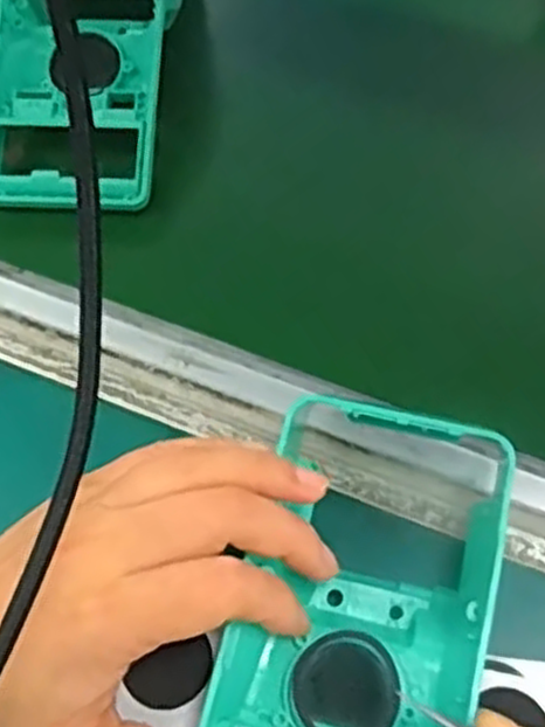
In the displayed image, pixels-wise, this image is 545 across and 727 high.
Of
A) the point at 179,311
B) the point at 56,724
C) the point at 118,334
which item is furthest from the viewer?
the point at 179,311

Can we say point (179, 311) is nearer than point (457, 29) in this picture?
Yes

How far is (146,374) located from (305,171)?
0.470 feet

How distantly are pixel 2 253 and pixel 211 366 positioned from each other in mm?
121

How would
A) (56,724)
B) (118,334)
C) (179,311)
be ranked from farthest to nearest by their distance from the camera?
1. (179,311)
2. (118,334)
3. (56,724)

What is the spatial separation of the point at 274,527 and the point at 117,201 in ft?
0.658

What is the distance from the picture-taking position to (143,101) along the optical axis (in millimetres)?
424

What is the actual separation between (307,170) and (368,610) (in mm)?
231

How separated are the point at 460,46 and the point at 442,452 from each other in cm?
25.0

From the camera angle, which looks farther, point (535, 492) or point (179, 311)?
point (179, 311)

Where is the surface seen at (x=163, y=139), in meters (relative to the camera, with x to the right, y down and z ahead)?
(-0.052, -0.108, 0.428)

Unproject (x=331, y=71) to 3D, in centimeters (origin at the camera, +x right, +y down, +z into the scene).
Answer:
(3.2, -15.6, 47.1)

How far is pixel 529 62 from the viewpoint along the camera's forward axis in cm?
46.7

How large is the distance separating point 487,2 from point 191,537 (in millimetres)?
371

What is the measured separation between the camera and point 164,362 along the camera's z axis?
1.224 ft

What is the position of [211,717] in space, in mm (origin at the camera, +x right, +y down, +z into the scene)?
(-19, 109, 271)

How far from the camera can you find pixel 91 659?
252 mm

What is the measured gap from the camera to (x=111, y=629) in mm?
251

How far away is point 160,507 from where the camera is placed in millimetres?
269

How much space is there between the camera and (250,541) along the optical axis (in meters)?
0.271

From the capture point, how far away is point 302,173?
444mm

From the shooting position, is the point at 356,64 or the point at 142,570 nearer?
the point at 142,570

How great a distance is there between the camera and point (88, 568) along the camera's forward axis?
0.259 m
